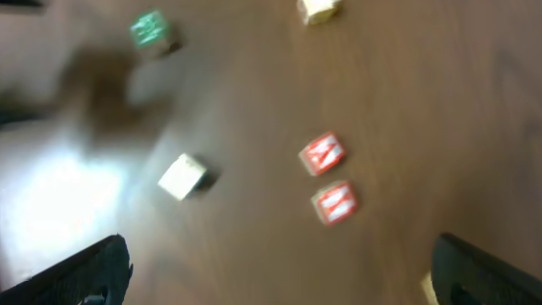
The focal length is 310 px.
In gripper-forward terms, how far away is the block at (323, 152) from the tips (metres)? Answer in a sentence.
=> Measured along the approach axis, the fingertips are short of the block at (323, 152) by 0.225 meters.
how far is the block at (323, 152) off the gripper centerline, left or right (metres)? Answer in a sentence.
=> The sideways correction needed to align the end effector with the block at (323, 152) is 0.050 meters to the right.
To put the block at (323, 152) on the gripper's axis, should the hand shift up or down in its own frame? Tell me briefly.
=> You'd move down.
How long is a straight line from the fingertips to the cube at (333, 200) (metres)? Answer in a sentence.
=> The straight-line distance between the gripper tips and the cube at (333, 200) is 0.240 meters.
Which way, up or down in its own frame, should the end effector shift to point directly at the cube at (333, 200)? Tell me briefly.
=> You'd move down.
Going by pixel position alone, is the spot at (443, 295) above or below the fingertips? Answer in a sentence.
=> The spot at (443, 295) appears below the fingertips in the camera image.
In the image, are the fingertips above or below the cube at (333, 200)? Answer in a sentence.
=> In the image, the fingertips are below the cube at (333, 200).
